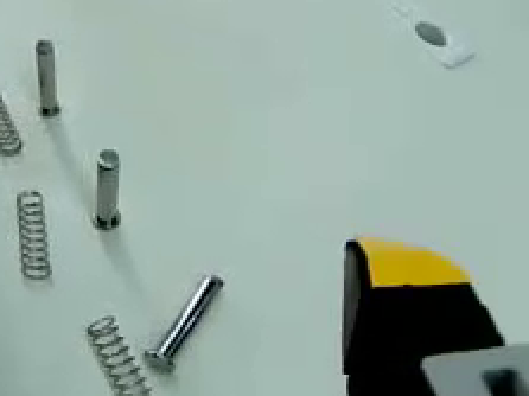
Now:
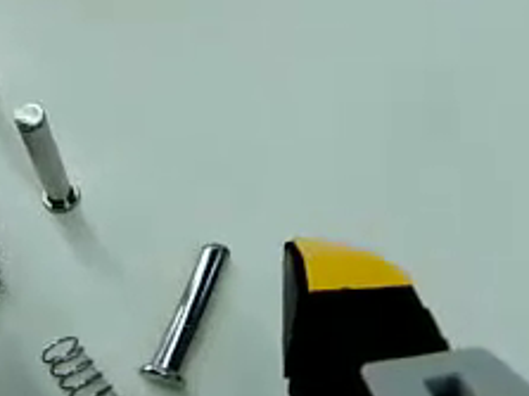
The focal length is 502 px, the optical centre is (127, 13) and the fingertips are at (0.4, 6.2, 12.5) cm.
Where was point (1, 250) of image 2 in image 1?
[53, 248]
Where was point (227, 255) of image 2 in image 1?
[221, 286]
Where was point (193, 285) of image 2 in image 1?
[192, 302]
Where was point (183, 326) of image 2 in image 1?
[180, 328]
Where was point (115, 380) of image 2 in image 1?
[134, 355]
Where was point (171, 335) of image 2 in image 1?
[170, 333]
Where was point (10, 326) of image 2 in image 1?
[53, 306]
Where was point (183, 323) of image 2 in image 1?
[180, 327]
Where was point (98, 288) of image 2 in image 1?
[123, 290]
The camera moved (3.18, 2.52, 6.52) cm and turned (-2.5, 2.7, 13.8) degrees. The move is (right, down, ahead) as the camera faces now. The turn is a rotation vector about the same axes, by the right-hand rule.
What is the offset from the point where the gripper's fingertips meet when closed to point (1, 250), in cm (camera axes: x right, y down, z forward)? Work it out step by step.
Same point in image 1: (53, 248)
Lens distortion: too large to triangulate
Depth ≈ 19.4 cm
Right of the camera ≈ -5.4 cm
Down from the camera ≈ 10.2 cm
From the fingertips = (right, down, depth) - fingertips = (-5.4, 10.2, 19.4) - (0.4, 6.2, 12.5) = (-5.8, 4.0, 6.9) cm
Between the fingers? no
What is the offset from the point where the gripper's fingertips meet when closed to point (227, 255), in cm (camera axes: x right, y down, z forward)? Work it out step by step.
Same point in image 1: (221, 286)
Lens distortion: too large to triangulate
Depth ≈ 17.8 cm
Right of the camera ≈ 3.9 cm
Down from the camera ≈ 9.5 cm
From the fingertips = (right, down, depth) - fingertips = (3.9, 9.5, 17.8) - (0.4, 6.2, 12.5) = (3.5, 3.3, 5.3) cm
Between the fingers? no
